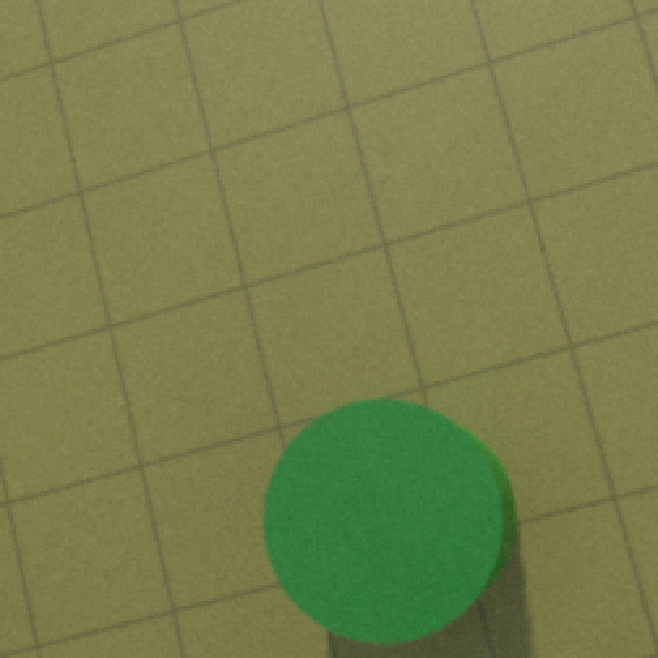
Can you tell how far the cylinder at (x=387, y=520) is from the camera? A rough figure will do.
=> About 17cm.
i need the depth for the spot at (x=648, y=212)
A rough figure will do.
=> About 21cm.
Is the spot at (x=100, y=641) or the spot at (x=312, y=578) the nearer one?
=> The spot at (x=312, y=578).
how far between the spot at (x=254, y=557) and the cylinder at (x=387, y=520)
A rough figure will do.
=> About 5cm.
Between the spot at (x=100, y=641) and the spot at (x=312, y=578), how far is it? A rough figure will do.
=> About 6cm.
